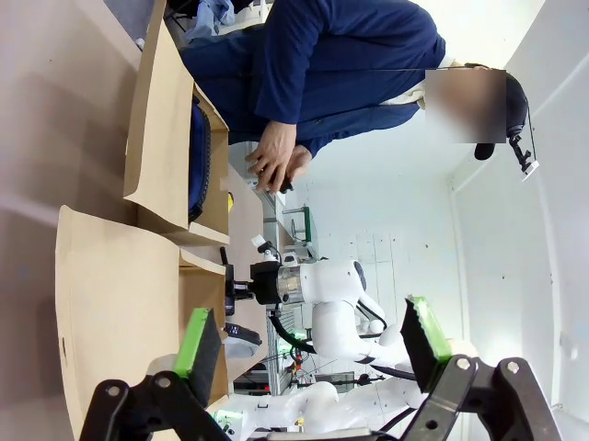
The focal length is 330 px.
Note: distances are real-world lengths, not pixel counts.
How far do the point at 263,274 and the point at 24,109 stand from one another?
0.553 m

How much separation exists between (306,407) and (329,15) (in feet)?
3.428

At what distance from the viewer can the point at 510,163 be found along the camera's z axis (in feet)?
9.155

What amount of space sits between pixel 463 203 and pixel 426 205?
0.484m

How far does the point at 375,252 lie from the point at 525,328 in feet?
6.540

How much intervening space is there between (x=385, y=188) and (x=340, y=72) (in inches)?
140.02

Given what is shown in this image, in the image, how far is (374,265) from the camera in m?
3.950

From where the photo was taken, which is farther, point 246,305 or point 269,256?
point 246,305

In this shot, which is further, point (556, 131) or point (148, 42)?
point (556, 131)

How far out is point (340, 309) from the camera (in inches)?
26.58

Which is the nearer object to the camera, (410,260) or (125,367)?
(125,367)

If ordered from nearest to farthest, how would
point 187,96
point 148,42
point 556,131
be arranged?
point 148,42
point 187,96
point 556,131

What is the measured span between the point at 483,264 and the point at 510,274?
0.531 m

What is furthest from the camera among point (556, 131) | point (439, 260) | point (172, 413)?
point (439, 260)

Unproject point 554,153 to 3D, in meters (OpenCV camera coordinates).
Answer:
(2.147, -0.591, 2.115)

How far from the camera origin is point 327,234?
4064mm

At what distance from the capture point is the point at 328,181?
13.544 ft

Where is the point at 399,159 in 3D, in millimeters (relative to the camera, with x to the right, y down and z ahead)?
(1226, -768, 3703)

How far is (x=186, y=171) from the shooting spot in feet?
1.487

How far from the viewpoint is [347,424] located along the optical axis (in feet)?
2.688

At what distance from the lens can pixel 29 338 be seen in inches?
9.39

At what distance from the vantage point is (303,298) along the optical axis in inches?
26.91

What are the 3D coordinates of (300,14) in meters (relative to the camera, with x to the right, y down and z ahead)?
(0.012, -0.427, 0.581)
